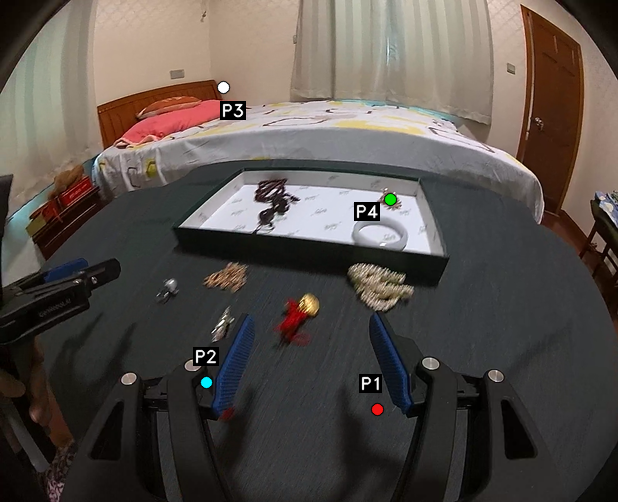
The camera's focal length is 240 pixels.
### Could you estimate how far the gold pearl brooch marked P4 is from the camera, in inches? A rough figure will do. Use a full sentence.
Judging by eye, the gold pearl brooch marked P4 is 13 inches from the camera.

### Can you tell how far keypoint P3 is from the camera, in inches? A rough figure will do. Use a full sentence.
Judging by eye, keypoint P3 is 69 inches from the camera.

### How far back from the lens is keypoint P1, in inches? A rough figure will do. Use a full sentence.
The distance between the lens and keypoint P1 is 5 inches.

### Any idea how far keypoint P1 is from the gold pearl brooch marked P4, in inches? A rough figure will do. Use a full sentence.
From keypoint P1 to the gold pearl brooch marked P4 it is 11 inches.

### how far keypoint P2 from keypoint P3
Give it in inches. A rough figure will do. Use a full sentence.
Keypoint P2 and keypoint P3 are 100 inches apart.

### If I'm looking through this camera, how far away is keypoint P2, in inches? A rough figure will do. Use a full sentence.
From the viewpoint of this photo, keypoint P2 is 3 inches away.

